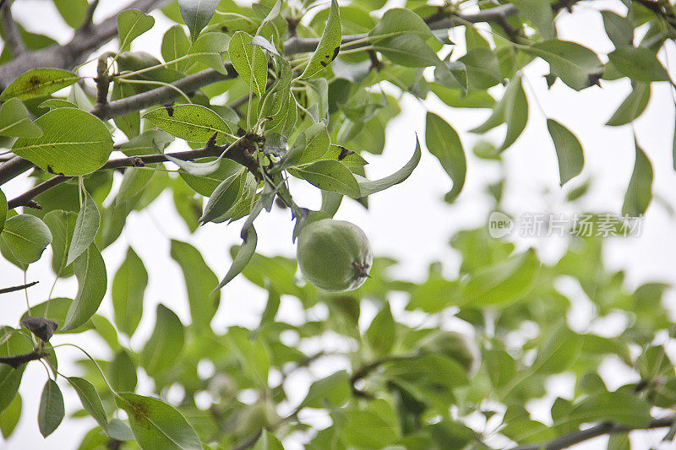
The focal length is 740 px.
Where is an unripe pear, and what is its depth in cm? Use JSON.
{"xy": [334, 255], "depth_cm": 41.9}
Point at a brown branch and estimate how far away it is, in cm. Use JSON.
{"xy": [140, 161], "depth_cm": 39.1}
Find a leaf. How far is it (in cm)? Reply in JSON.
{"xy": [67, 143], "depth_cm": 38.8}
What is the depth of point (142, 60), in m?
0.49
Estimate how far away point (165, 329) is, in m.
0.59
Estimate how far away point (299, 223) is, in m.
0.43
